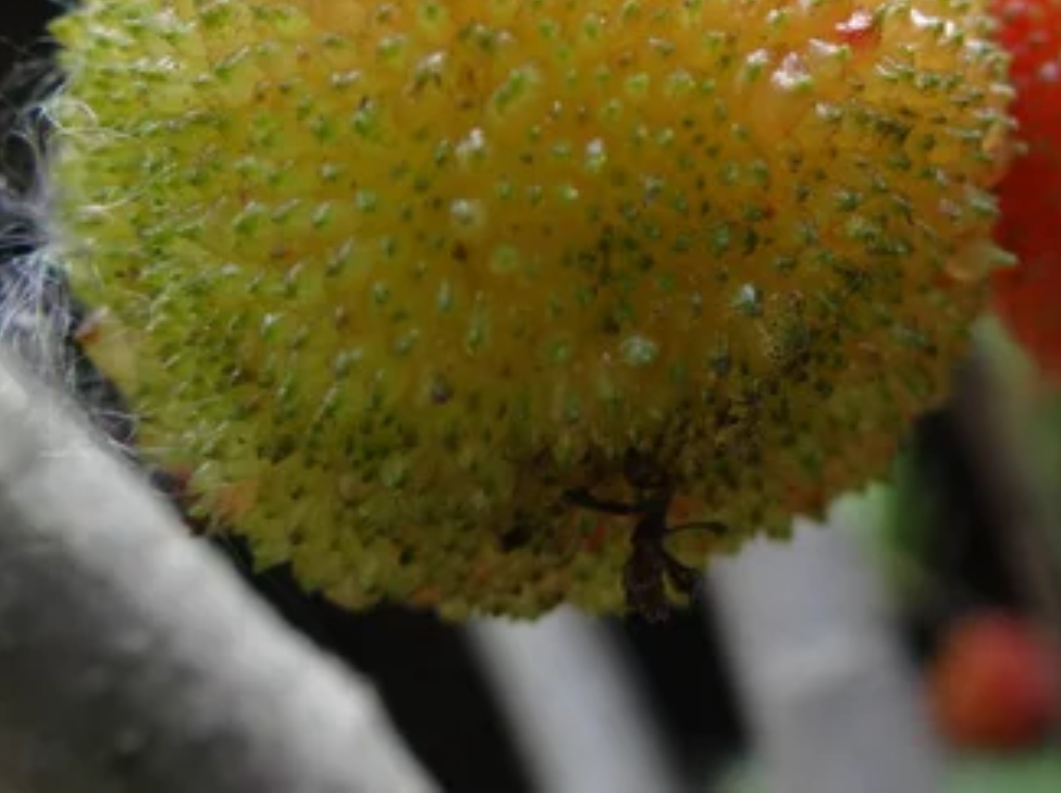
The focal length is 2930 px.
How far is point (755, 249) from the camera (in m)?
0.063
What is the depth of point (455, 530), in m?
0.064
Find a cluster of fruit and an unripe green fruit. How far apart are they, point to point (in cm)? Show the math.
Cluster of fruit: pixel (834, 106), depth ≈ 6.4 cm
Unripe green fruit: pixel (523, 148), depth ≈ 6.1 cm
Offset across the image ≈ 0.6 cm
Depth offset = 6.4 − 6.1 = 0.3 cm
Straight-line distance = √(offset across the image² + depth offset²) = √(0.6² + 0.3²) = 0.7 cm
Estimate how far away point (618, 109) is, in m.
0.061
